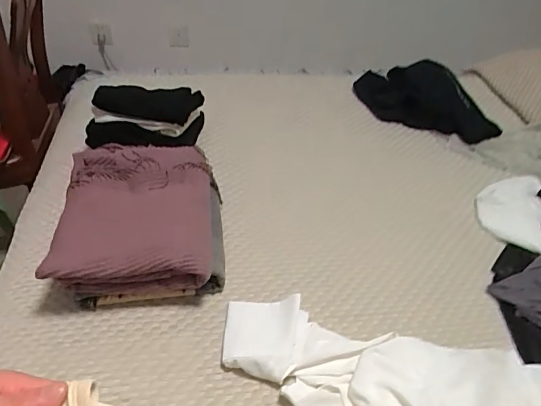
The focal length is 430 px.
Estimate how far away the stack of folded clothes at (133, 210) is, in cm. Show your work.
Endpoints: (34, 273), (210, 273)
Physical size ~ 30.4 cm
Size in pixels = 210 - 34 = 176 px
Depth = focal length * physical size / size in pixels = 430 * 30.4 / 176 = 74.3 cm
